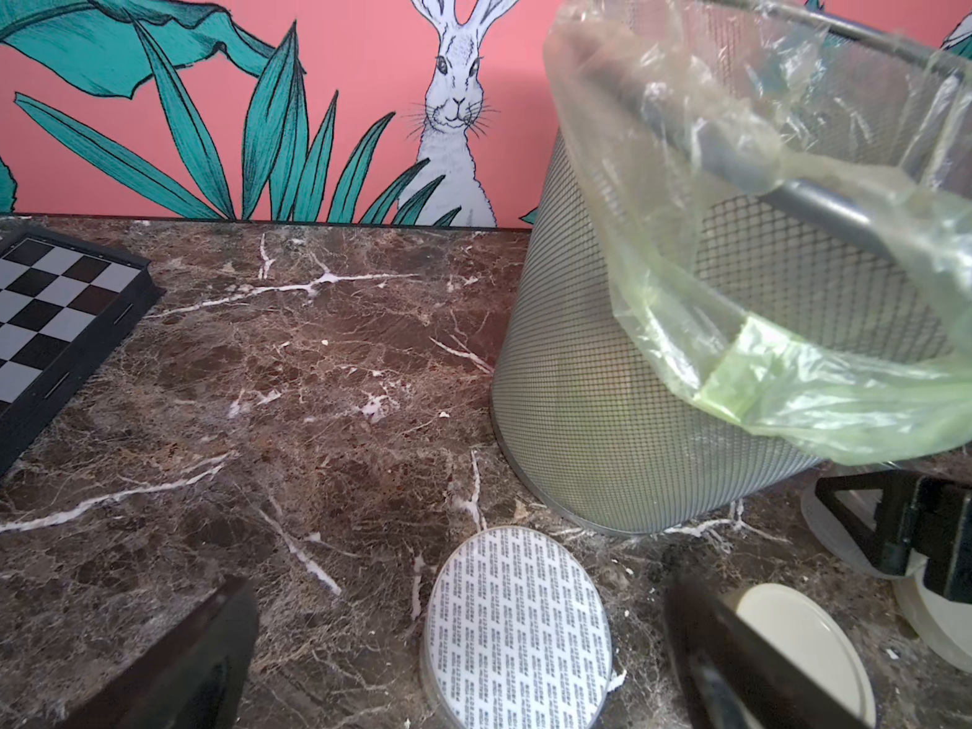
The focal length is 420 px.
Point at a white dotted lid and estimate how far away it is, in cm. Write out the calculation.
Pixel: (517, 633)
Edges: (424, 635), (610, 635)
Size in the image = 610 − 424 = 186 px
Real size ≈ 8.3 cm
Distance = focal length × real size / size in the image = 420 × 8.3 / 186 = 18.7 cm
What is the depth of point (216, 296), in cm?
42.0
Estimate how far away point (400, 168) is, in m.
0.507
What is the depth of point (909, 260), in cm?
10.9
